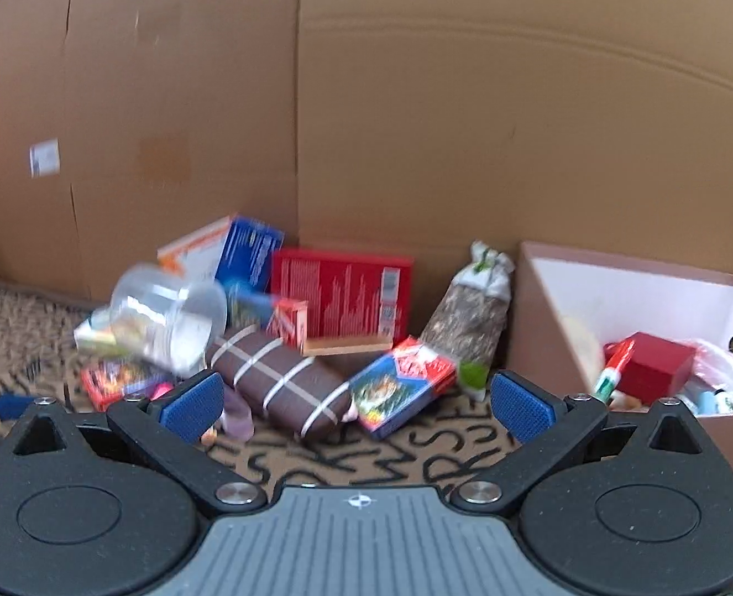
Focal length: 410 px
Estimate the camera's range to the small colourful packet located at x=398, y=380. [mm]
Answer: 340 millimeters
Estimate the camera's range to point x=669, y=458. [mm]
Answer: 57 millimeters
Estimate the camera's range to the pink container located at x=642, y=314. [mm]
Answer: 386 millimeters
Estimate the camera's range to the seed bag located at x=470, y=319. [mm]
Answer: 362 millimeters
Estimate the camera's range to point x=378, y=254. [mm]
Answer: 422 millimeters
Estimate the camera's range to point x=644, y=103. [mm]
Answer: 305 millimeters
